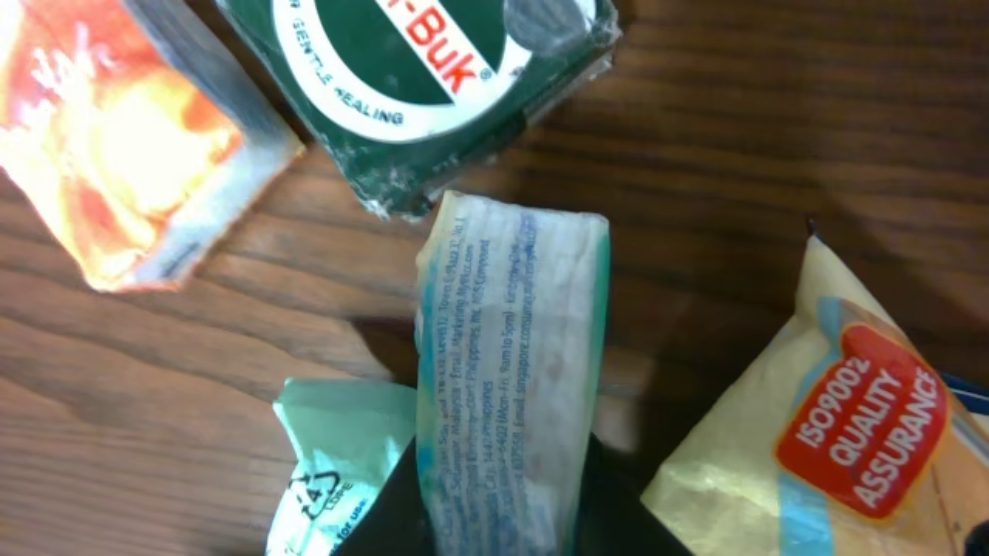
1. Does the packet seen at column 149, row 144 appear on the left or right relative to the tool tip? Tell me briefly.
My answer: left.
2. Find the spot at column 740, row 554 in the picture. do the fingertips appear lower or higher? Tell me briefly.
In the picture, the fingertips appear higher than the spot at column 740, row 554.
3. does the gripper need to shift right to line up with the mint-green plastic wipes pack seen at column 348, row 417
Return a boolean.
false
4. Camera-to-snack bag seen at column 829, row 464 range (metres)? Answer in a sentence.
It's about 0.084 m away.
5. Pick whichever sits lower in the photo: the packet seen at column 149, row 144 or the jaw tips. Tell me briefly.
The jaw tips are lower in the photo.
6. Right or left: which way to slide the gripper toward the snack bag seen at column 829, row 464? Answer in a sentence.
I'd say right.
